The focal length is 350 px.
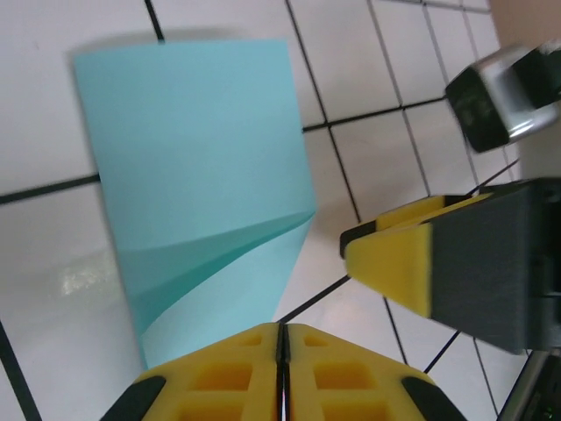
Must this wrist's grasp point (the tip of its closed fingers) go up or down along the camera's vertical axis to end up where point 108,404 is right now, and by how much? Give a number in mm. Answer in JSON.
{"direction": "down", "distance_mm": 42}

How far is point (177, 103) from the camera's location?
0.171m

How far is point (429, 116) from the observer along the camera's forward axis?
32.6 centimetres

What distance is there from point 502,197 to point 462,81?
80mm

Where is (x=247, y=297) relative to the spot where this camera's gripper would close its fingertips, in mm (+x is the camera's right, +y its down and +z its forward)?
(-18, 10, 86)

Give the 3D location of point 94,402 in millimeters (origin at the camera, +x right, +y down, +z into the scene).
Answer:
(-72, 74, 134)

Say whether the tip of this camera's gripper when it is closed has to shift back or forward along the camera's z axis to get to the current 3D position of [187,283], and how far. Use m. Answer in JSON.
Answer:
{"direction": "forward", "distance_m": 0.069}

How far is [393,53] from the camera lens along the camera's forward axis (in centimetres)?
30.4

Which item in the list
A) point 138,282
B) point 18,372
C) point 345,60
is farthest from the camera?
point 345,60

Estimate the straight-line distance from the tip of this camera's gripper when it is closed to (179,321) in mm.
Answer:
81

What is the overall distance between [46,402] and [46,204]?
0.239 ft

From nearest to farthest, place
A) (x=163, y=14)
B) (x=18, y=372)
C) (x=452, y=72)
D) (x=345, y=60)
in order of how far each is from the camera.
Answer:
(x=18, y=372) < (x=163, y=14) < (x=345, y=60) < (x=452, y=72)

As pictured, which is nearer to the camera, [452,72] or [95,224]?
[95,224]

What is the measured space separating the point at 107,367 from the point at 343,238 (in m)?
0.127

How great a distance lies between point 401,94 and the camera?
302mm

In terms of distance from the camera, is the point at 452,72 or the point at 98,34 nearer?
the point at 98,34

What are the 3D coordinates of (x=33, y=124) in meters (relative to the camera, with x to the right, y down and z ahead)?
(-0.097, -0.035, 0.135)

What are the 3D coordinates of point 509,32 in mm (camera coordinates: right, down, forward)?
(328, -257, 488)

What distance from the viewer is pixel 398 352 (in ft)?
0.816

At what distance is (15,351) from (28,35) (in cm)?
12.2

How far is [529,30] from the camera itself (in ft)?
1.591

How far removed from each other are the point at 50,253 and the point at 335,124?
186mm

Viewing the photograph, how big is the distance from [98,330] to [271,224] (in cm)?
9.6

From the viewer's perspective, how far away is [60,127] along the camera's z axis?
14.0 centimetres

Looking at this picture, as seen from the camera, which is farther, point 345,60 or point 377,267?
point 345,60

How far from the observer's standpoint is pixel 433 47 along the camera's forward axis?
35.3 centimetres

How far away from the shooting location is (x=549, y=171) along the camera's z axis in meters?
0.505
